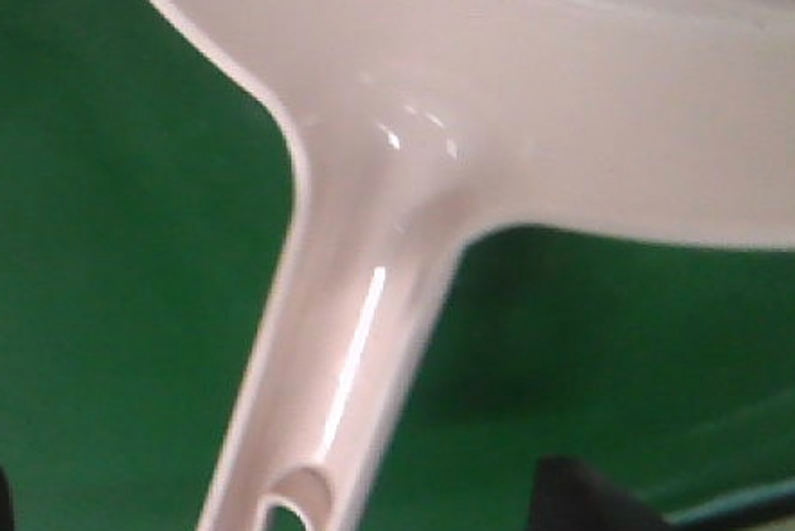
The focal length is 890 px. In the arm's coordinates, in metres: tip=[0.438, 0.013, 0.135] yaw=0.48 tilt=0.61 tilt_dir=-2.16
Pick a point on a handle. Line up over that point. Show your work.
Handle: pixel (326, 393)
Spot straight below the gripper: (405, 342)
Error right in the image ~ -0.012 m
Error up in the image ~ -0.016 m
Image right, in the arm's axes = (cos(yaw), sin(yaw)) = (cos(0.48), sin(0.48)) = (0.887, 0.462)
Image up, in the arm's axes = (-sin(yaw), cos(yaw)) = (-0.462, 0.887)
Move = error right * image right + error up * image up = -0.012 * (0.887, 0.462) + (-0.016) * (-0.462, 0.887) = (-0.003, -0.020) m
New position = tip + move = (0.438, 0.013) + (-0.003, -0.020) = (0.435, -0.007) m
Distance to move = sqrt((-0.003)**2 + (-0.020)**2) = 0.02022 m
Lined up before the move (within 0.02 m)? 0.02022 >= 0.02, so no
